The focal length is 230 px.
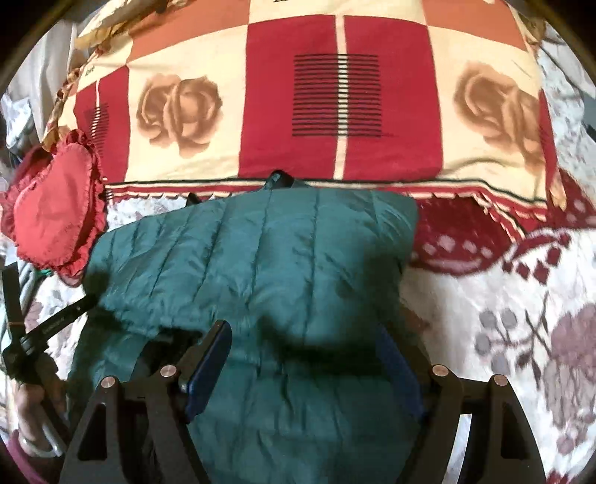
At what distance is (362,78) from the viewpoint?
226 mm

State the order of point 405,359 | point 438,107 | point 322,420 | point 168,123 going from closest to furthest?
point 405,359 < point 322,420 < point 438,107 < point 168,123

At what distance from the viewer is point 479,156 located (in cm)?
21.5

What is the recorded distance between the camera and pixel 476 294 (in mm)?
191

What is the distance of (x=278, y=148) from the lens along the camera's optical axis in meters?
0.287

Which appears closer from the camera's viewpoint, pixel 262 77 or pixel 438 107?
pixel 438 107

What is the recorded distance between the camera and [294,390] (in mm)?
145

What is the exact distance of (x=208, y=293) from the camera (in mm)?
188

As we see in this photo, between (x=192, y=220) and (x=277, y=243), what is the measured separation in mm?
116

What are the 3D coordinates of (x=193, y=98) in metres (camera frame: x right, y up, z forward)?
(-0.172, 0.267, 0.271)

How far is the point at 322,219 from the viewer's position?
0.642ft

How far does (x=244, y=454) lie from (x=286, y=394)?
2.24 inches

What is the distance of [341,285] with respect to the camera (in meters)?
0.166

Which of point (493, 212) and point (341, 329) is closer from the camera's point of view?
point (341, 329)

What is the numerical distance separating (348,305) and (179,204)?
34.2 centimetres

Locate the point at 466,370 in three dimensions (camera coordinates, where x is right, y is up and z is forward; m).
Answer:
(0.146, -0.094, 0.145)

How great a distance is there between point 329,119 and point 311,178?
8.8 cm
